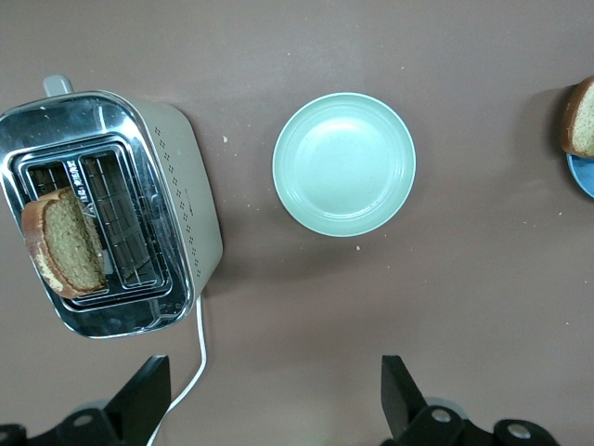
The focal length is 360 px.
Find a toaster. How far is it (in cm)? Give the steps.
Position in the image: (126, 153)
Edges: (77, 93), (151, 331)
Span in the image = √((151 − 77)² + (331 − 93)²) = 249 px
Actual span ≈ 24.5 cm
Distance from the camera = focal length × actual span / span in the image = 360 × 24.5 / 249 = 35.4 cm
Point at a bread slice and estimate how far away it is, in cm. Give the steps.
Position in the image: (62, 242)
Edges: (43, 196), (85, 294)
Span in the image = √((85 − 43)² + (294 − 196)²) = 107 px
Actual span ≈ 10.1 cm
Distance from the camera = focal length × actual span / span in the image = 360 × 10.1 / 107 = 34.0 cm
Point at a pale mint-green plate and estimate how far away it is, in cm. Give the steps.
Position in the image: (345, 162)
Edges: (344, 93), (344, 236)
Span in the image = 236 − 93 = 143 px
Actual span ≈ 19.9 cm
Distance from the camera = focal length × actual span / span in the image = 360 × 19.9 / 143 = 50.1 cm
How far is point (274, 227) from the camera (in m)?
0.547
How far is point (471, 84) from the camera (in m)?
0.497
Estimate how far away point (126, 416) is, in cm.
11.4
